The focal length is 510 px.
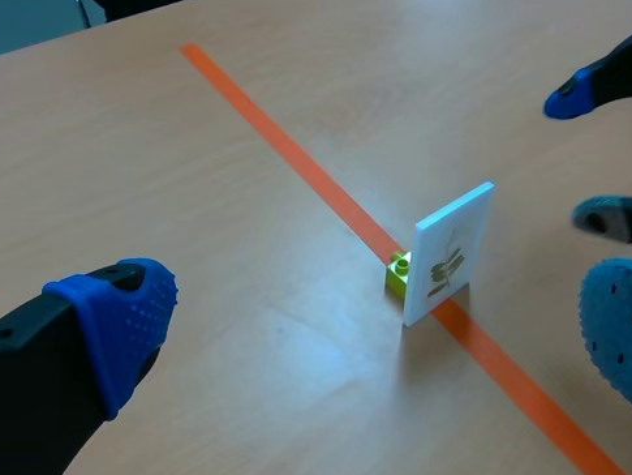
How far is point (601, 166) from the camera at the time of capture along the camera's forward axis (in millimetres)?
426

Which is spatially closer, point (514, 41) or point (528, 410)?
point (528, 410)

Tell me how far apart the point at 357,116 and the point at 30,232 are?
0.283 metres

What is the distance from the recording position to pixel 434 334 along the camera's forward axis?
1.085 ft

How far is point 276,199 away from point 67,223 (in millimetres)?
159

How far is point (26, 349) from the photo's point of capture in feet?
0.249

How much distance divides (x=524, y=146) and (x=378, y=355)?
9.52 inches

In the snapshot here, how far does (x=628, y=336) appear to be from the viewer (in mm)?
93

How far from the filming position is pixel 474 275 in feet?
1.178

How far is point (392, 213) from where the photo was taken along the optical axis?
0.397m

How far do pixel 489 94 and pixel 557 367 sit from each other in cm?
28.0

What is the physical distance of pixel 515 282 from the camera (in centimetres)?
35.5

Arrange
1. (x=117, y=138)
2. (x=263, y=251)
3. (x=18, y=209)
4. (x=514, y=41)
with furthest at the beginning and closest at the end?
(x=514, y=41) → (x=117, y=138) → (x=18, y=209) → (x=263, y=251)

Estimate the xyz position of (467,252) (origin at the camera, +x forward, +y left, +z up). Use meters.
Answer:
(0.324, -0.097, -0.010)

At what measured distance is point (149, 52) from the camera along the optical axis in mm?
535

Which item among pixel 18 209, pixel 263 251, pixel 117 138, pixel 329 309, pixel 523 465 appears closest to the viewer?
pixel 523 465

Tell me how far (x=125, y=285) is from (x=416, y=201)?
0.329 meters

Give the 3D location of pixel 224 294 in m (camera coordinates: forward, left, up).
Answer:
(0.353, 0.062, -0.039)

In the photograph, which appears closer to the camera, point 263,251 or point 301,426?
point 301,426

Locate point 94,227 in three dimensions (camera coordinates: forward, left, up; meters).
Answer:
(0.392, 0.166, 0.007)

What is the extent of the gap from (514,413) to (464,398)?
3.0 centimetres

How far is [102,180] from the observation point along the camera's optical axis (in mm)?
423

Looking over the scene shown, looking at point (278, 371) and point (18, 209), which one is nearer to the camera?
point (278, 371)
